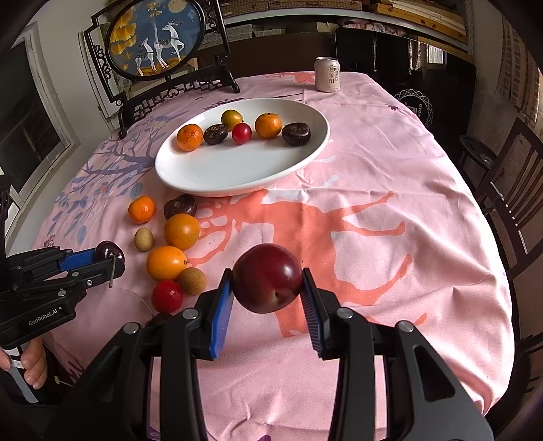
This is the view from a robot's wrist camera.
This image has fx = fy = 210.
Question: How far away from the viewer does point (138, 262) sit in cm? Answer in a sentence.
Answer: From the viewpoint of this photo, point (138, 262) is 20.1 cm away.

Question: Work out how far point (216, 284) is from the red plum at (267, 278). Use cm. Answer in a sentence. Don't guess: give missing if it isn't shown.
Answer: Measured point to point, point (216, 284) and the red plum at (267, 278) are 9.4 cm apart.

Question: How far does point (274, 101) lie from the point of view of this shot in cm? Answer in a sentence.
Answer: Point (274, 101) appears at a camera distance of 33.8 cm.

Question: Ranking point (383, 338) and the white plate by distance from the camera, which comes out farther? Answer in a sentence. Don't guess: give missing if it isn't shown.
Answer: As for point (383, 338) and the white plate, the farther away is the white plate.

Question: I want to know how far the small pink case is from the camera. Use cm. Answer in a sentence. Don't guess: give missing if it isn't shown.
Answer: missing

